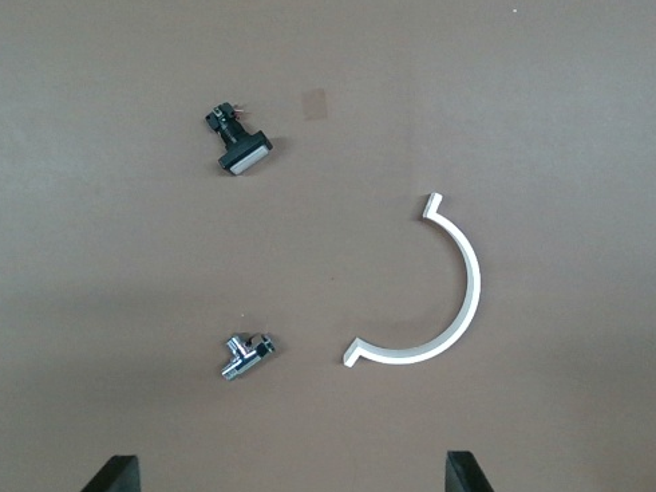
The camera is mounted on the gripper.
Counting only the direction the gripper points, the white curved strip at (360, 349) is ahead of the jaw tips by 36 cm.
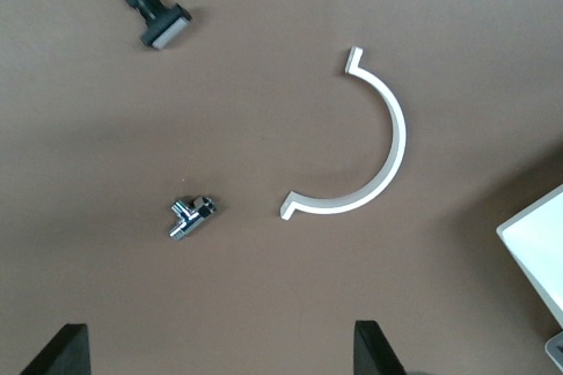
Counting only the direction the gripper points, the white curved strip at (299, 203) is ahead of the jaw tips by 32 cm.
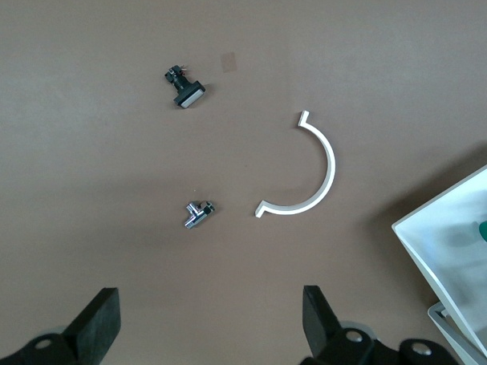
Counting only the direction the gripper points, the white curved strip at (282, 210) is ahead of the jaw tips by 36 cm.
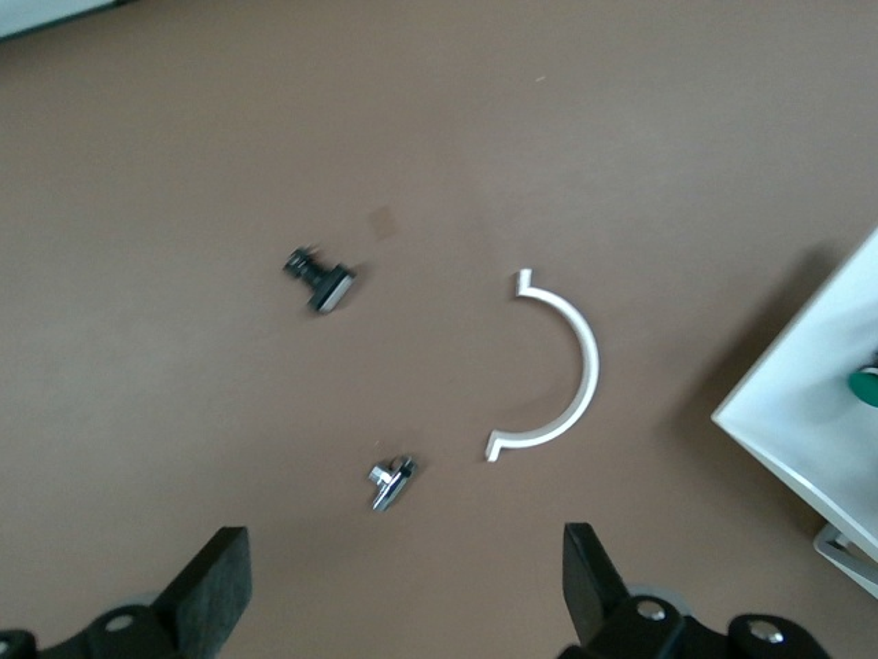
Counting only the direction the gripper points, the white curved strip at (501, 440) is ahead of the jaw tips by 36 cm.
